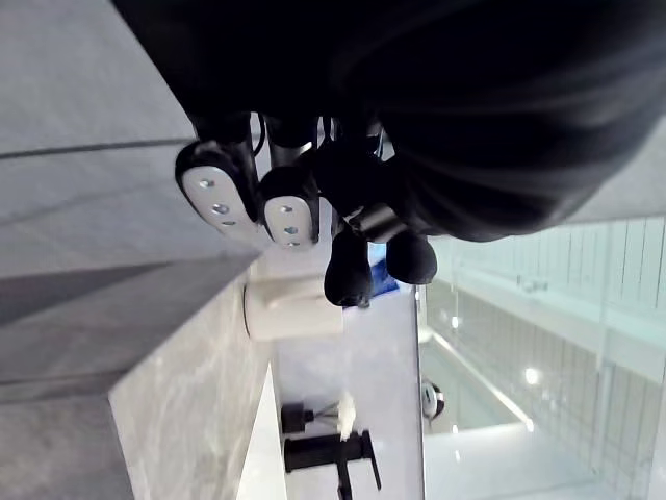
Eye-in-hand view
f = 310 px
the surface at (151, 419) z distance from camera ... 0.132 m.
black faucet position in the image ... (328, 453)
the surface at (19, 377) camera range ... 0.118 m.
